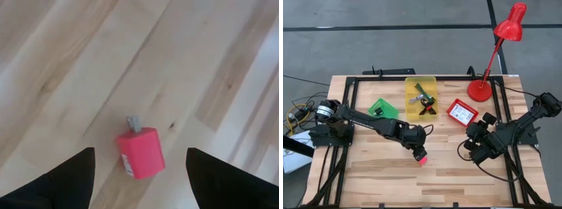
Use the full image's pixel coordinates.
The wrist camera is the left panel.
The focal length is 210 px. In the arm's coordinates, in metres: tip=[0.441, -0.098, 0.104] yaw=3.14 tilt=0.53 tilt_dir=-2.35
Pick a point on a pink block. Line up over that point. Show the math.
Pink block: pixel (140, 151)
Going straight down, the gripper lands at: (92, 143)
Gap right in the image ≈ 0.035 m
Gap up in the image ≈ -0.006 m
Image right, in the arm's axes = (cos(yaw), sin(yaw)) = (cos(3.14), sin(3.14)) = (-1.000, 0.002)
Image up, in the arm's axes = (-sin(yaw), cos(yaw)) = (-0.002, -1.000)
Move = gap right · image right + gap up · image up = 0.035 · (-1.000, 0.002) + (-0.006) · (-0.002, -1.000) = (-0.035, 0.006) m
Target = tip + move = (0.441, -0.098) + (-0.035, 0.006) = (0.406, -0.092) m
Distance to move = √((-0.035)² + 0.006²) = 0.036 m
Lined up to begin with (within 0.02 m)? 0.036 ≥ 0.02, so no
